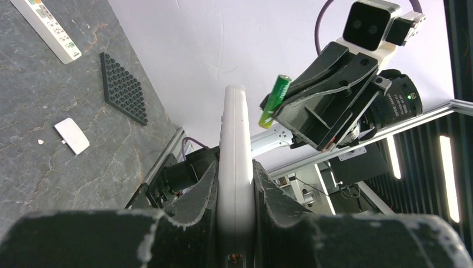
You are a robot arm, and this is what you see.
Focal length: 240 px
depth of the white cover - 33.7 centimetres
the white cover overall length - 5.0 centimetres
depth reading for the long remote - 35.4 centimetres
